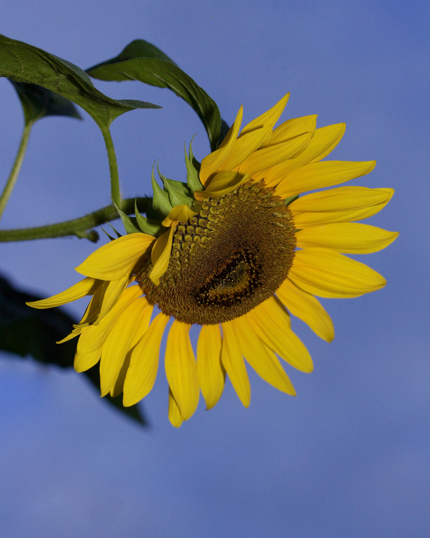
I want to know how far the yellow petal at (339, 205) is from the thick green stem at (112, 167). 134 millimeters.
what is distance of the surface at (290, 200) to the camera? 370 millimeters.
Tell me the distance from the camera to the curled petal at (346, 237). 381 millimeters.
